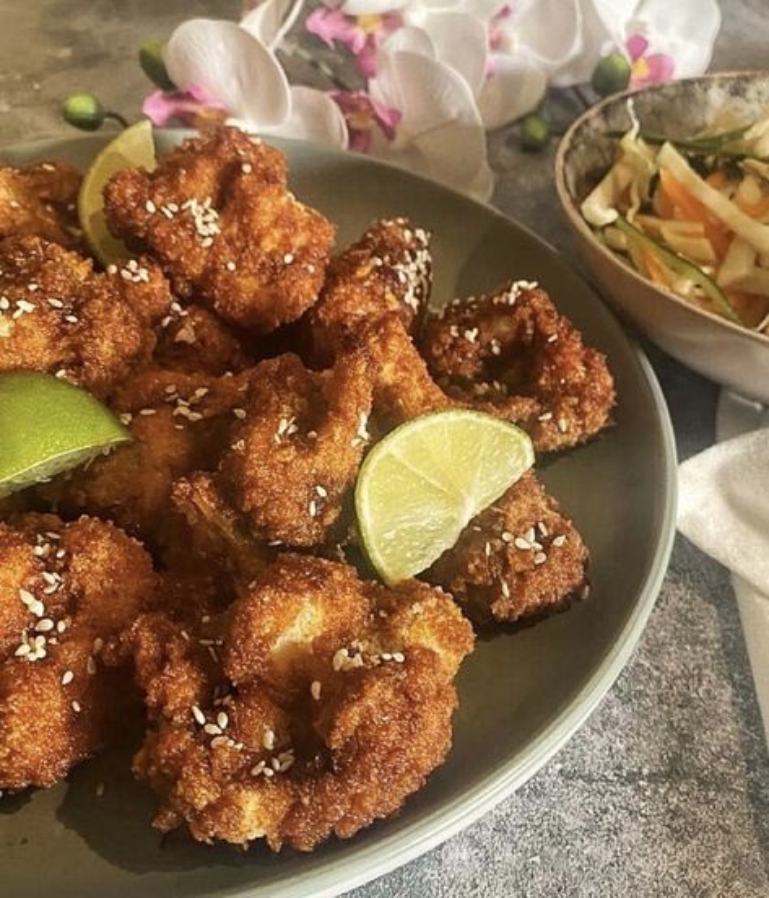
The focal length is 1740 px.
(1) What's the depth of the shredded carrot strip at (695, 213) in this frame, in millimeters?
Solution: Its depth is about 531 millimeters.
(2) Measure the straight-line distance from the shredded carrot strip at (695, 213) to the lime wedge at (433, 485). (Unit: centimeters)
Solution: It's about 16.2 centimeters.
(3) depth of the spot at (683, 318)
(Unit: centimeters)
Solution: About 47.8 centimeters.
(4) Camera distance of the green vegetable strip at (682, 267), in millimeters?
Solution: It's roughly 507 millimeters from the lens.
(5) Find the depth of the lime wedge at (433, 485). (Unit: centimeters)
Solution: About 41.8 centimeters from the camera.
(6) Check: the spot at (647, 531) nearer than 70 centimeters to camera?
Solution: Yes
